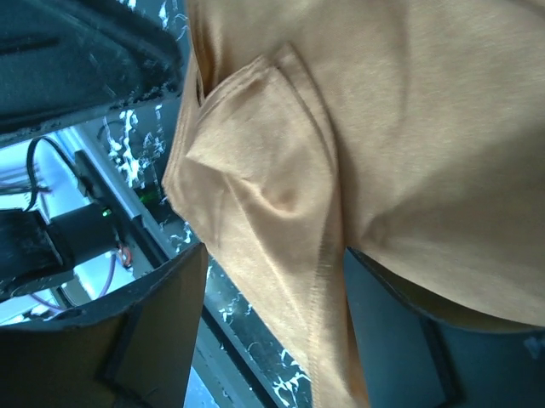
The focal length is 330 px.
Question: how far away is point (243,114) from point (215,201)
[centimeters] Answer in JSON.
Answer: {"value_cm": 9.3}

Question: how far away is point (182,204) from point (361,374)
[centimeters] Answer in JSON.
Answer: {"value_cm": 18.8}

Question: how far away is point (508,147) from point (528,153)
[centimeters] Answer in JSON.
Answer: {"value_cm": 0.6}

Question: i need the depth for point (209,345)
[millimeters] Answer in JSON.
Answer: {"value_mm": 364}

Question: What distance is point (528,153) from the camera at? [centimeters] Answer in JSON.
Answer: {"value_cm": 10.5}

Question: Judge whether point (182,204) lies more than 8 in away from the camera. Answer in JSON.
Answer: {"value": true}

